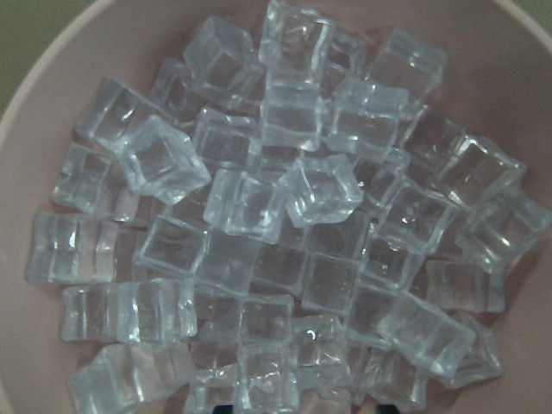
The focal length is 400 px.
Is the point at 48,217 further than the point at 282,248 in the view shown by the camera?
No

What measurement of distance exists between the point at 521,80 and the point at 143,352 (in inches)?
6.30

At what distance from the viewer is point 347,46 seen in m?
0.15

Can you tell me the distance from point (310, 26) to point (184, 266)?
3.89 inches

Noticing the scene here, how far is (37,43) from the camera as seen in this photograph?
0.711ft

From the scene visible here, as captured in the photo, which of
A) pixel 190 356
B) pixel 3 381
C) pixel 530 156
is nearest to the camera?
pixel 3 381

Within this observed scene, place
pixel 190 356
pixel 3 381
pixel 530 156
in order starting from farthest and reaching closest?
pixel 190 356, pixel 530 156, pixel 3 381

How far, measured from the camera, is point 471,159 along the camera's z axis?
0.500ft

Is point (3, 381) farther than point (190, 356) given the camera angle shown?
No

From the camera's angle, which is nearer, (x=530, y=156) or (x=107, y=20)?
(x=107, y=20)

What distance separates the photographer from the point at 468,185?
0.501 feet

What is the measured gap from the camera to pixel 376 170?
154 millimetres

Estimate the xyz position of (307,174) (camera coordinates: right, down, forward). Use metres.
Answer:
(0.012, -0.013, 0.150)

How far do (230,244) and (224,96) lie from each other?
0.182 ft

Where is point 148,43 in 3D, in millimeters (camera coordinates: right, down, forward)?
(-44, -57, 139)

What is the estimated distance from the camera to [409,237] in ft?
0.52

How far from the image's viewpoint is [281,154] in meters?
0.15

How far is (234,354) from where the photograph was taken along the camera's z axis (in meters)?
0.17

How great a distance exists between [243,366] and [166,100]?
110mm

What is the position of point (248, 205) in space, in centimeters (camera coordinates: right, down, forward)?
(-1.0, -0.1, 14.8)

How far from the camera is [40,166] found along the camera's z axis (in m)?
0.13

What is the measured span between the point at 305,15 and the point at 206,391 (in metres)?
0.15
